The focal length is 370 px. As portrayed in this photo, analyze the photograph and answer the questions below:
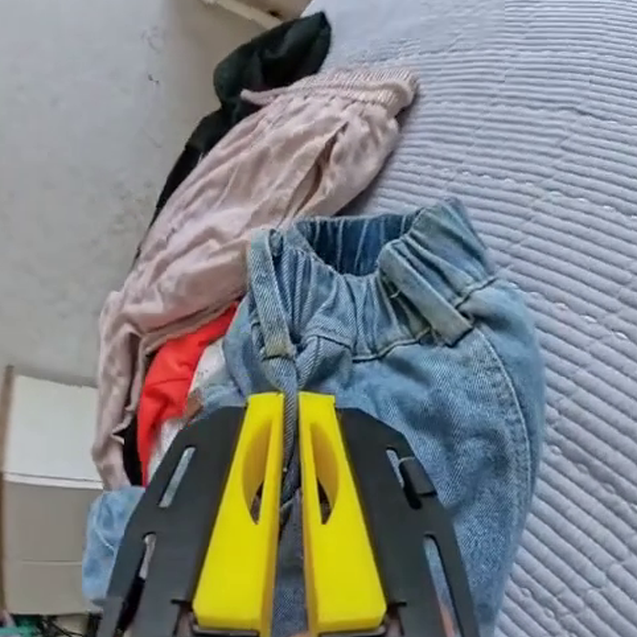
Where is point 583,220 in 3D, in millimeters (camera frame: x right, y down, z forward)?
(140, -58, 171)

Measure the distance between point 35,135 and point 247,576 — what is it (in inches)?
49.20

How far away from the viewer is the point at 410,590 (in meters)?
0.055

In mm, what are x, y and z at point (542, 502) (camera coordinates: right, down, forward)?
(106, 79, 140)

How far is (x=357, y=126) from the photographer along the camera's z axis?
0.266 m

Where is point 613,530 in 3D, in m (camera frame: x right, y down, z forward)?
(0.131, 0.083, 0.114)

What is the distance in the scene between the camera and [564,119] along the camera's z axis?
192 millimetres

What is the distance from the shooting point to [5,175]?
0.810 m

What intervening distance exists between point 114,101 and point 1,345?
0.834 meters

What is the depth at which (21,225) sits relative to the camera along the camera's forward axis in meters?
0.883

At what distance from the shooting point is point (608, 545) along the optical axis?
11.3 cm

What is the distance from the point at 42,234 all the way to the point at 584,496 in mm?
1281

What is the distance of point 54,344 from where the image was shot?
1044mm

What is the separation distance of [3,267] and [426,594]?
129.2cm

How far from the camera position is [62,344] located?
3.483 feet

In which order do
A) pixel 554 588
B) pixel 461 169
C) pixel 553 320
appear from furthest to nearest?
1. pixel 461 169
2. pixel 553 320
3. pixel 554 588

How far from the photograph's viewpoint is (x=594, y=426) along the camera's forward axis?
13.8cm

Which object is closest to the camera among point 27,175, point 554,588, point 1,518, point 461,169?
point 554,588

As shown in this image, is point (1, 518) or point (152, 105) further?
point (152, 105)

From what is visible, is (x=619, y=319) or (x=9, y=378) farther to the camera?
(x=9, y=378)

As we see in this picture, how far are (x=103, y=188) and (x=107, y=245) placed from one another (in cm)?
17.8

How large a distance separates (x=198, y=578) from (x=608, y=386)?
17.8 centimetres

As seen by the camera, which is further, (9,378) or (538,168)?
(9,378)
